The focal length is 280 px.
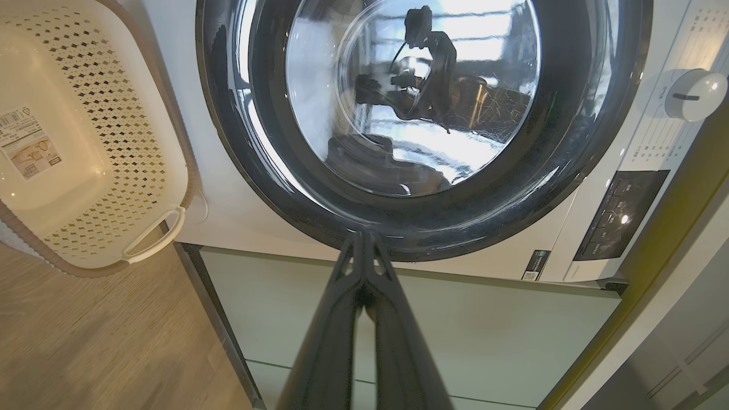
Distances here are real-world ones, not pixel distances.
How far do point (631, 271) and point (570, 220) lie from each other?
164 millimetres

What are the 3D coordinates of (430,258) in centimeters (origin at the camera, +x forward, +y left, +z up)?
(41.3, -10.2, -8.8)

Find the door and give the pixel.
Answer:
[410, 102]

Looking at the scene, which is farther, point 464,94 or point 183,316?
point 183,316

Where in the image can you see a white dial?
(697, 94)

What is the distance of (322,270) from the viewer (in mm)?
520

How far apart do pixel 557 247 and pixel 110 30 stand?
65.9cm

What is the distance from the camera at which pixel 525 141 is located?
1.154ft

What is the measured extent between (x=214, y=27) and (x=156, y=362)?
658 millimetres

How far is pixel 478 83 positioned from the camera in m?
0.337

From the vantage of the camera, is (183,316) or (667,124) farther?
(183,316)

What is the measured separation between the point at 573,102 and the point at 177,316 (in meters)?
0.824

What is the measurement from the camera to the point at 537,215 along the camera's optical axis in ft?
1.162

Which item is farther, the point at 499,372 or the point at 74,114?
the point at 499,372

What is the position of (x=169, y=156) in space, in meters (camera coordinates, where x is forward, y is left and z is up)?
(0.428, 0.300, 0.067)

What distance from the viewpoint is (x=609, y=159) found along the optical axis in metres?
0.334

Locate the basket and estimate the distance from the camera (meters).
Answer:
(114,142), 0.417 meters

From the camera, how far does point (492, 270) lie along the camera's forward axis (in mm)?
444

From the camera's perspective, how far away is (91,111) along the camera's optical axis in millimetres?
394

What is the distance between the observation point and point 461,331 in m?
0.535
